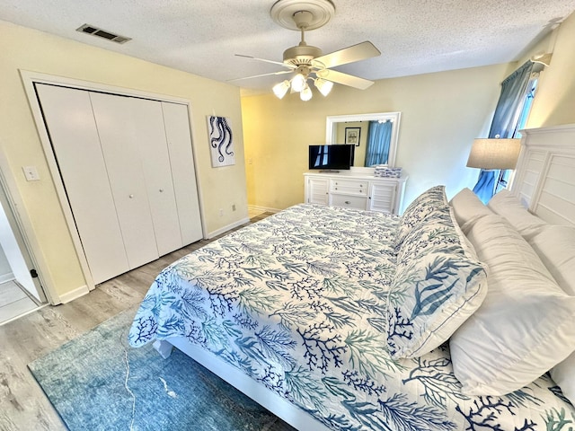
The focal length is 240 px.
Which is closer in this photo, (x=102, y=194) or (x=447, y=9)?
(x=447, y=9)

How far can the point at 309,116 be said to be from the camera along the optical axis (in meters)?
3.99

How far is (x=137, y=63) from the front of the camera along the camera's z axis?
8.11 feet

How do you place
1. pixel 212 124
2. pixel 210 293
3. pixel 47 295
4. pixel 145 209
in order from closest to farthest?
pixel 210 293 → pixel 47 295 → pixel 145 209 → pixel 212 124

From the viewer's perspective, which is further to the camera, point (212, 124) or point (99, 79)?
point (212, 124)

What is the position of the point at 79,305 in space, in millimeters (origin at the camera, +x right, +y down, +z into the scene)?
(-1900, 825, 2154)

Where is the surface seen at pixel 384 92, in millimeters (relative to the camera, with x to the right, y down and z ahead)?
(1388, -1746, 3357)

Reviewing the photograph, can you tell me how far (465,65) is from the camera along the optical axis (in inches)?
110

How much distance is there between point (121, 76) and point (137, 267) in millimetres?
2039

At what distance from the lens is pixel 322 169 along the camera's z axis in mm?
3971

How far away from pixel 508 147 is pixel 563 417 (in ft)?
6.92

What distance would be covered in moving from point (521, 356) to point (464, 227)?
3.03 ft

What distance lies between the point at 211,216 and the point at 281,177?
5.32 feet

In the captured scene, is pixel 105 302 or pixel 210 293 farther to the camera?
pixel 105 302

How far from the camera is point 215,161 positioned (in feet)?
11.5

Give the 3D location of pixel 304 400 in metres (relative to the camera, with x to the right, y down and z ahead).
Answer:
(0.07, 0.81, 1.03)

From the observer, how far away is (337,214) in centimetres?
247

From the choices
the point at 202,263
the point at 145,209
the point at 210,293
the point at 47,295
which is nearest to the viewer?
the point at 210,293

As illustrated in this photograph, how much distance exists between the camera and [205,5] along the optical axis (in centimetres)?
156

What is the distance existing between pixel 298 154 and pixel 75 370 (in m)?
3.82

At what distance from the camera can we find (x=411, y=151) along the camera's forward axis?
134 inches

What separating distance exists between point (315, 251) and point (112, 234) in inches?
86.2

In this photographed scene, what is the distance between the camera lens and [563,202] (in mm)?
1307
